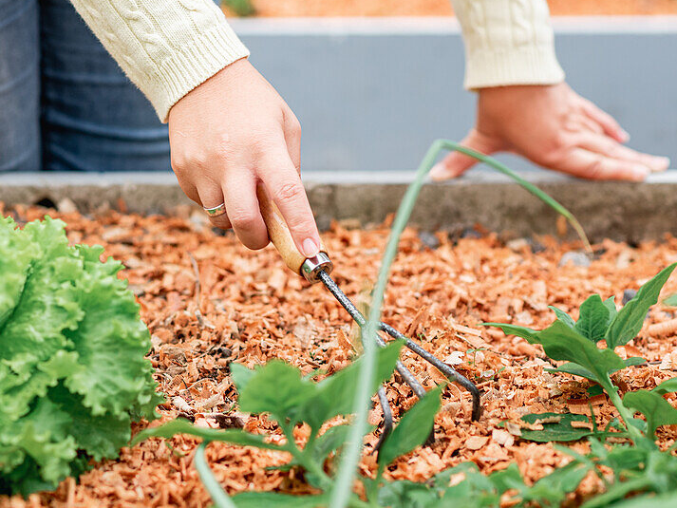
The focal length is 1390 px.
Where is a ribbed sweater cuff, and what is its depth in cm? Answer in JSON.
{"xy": [193, 66], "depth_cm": 99.5}
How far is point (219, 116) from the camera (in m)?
0.979
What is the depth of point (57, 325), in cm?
91.3
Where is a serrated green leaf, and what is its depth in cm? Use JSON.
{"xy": [204, 434], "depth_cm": 88.3}
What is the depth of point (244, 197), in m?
0.963
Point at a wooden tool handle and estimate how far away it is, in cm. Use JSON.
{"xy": [279, 231], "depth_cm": 100.5}
